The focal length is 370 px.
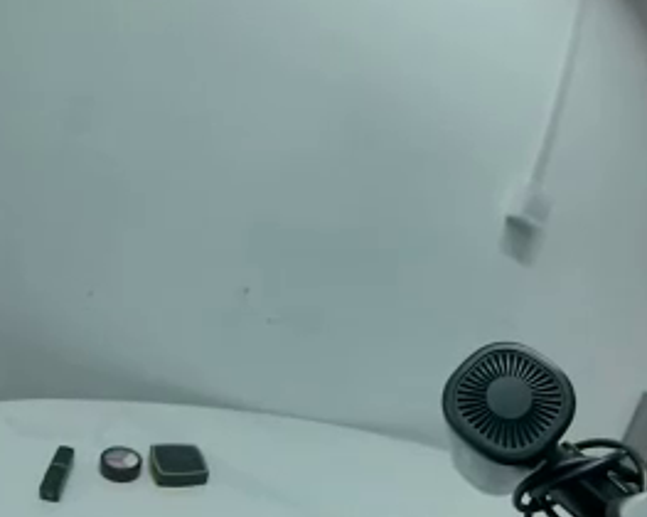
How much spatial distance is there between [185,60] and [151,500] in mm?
637

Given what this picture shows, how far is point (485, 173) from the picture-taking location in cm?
76.6

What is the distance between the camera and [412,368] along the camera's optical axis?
2.452ft

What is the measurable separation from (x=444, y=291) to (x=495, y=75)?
496mm

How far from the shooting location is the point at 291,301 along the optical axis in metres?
0.663

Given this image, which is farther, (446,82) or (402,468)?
(446,82)

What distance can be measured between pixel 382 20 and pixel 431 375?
0.731 metres

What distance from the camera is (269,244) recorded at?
64.7 centimetres

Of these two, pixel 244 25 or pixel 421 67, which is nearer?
pixel 244 25

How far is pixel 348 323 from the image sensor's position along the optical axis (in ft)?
2.293

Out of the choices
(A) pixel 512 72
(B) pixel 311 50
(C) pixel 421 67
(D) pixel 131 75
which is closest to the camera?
(D) pixel 131 75

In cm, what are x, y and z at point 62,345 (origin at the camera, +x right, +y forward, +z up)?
(-43.9, 55.2, -12.5)

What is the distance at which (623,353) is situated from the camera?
100.2 cm

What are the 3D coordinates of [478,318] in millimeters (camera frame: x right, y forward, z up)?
(351, 790, -128)

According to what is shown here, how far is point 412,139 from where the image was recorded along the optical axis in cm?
71.1

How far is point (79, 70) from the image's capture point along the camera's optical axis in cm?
54.2

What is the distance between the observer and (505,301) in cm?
81.0

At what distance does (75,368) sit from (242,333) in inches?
11.63

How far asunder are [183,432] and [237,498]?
16.2 centimetres

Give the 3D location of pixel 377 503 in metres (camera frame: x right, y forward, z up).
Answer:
(0.075, 0.460, -0.355)

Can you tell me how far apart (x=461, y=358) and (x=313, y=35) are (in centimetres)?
71.9

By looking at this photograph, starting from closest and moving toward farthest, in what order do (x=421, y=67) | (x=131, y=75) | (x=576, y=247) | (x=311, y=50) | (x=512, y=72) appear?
1. (x=131, y=75)
2. (x=311, y=50)
3. (x=421, y=67)
4. (x=512, y=72)
5. (x=576, y=247)

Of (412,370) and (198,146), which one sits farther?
(412,370)
